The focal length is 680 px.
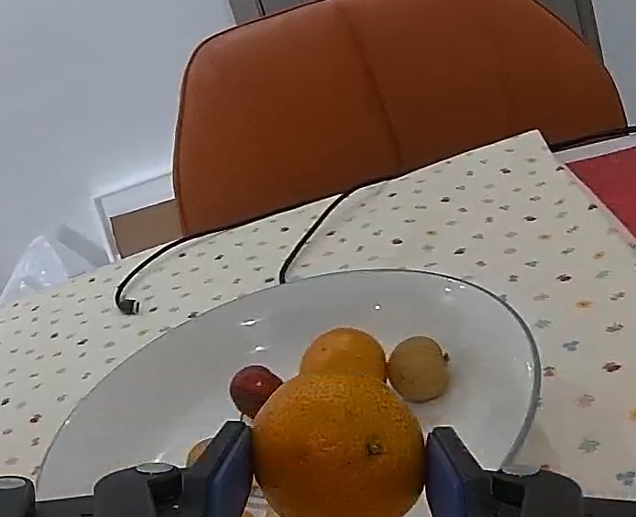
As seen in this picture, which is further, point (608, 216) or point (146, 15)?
point (146, 15)

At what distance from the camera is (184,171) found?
654 mm

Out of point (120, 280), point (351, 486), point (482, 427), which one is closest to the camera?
point (351, 486)

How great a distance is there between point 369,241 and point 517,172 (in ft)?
0.44

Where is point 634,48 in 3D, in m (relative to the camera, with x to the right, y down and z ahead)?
(0.734, -0.497, 1.428)

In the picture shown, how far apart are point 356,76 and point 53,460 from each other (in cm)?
56.1

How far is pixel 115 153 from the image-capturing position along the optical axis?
1.80 metres

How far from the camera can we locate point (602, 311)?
310 mm

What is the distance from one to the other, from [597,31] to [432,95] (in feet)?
3.81

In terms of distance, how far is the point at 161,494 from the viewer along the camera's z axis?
9.5cm

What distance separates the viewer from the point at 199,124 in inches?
26.22

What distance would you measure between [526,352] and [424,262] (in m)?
0.18

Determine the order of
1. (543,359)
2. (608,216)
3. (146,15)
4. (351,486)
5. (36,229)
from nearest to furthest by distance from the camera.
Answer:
1. (351,486)
2. (543,359)
3. (608,216)
4. (146,15)
5. (36,229)

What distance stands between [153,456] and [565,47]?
1.961 feet

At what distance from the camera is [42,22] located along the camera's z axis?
165.4 cm

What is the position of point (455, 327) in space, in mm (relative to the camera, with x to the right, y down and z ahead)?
(59, 30, 293)

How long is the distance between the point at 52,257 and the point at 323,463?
5.718 ft

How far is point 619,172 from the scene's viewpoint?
45.9 cm

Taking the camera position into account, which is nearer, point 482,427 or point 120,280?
point 482,427

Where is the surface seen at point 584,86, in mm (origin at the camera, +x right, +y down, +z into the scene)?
(281, -184, 673)

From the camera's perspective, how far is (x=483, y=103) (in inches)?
28.16

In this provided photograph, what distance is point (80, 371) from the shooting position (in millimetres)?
427

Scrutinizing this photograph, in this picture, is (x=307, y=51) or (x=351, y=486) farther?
(x=307, y=51)
